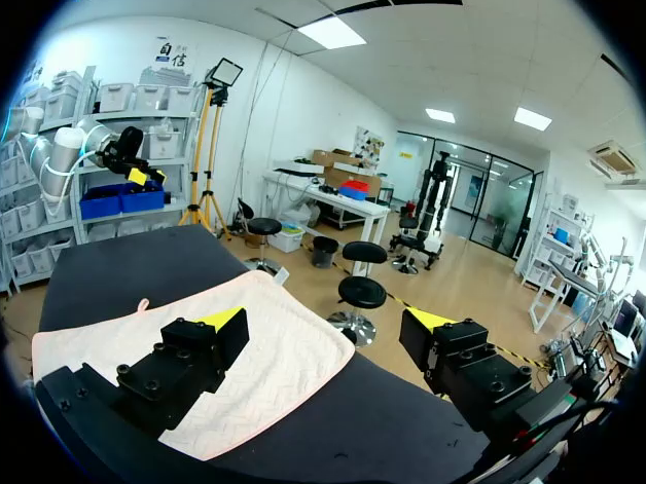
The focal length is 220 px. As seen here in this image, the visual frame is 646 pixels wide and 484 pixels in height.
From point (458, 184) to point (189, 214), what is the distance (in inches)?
185.32

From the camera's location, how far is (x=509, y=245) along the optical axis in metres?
3.194

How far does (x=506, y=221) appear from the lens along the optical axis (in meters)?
3.177

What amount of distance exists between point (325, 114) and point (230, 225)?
2.094m

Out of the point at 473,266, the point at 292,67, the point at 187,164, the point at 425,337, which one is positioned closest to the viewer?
the point at 425,337

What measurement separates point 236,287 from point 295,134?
263.4 centimetres

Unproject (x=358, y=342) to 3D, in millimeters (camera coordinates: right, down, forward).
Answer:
(230, 664, 1306)

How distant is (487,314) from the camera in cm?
163.6

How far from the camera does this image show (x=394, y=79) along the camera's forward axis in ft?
7.594

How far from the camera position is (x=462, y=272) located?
2454 mm

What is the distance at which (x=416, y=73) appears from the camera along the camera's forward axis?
76.39 inches

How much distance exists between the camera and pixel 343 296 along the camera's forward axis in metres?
1.242

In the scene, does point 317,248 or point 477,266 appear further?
point 477,266

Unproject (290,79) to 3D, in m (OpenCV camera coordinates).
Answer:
(-0.425, -2.062, 2.171)

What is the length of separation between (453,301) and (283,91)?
3.084 metres

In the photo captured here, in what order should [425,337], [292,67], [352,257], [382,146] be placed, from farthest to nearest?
1. [382,146]
2. [292,67]
3. [352,257]
4. [425,337]

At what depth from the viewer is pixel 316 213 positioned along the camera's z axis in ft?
9.945

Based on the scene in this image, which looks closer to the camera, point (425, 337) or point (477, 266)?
point (425, 337)

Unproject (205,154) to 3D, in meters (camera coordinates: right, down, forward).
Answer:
(-1.204, -0.882, 1.845)

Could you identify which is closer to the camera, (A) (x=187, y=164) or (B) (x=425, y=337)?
(B) (x=425, y=337)

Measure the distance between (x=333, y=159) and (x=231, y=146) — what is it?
4.951 ft

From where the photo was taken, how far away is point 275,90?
83.05 inches

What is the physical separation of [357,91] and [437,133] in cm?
209.5
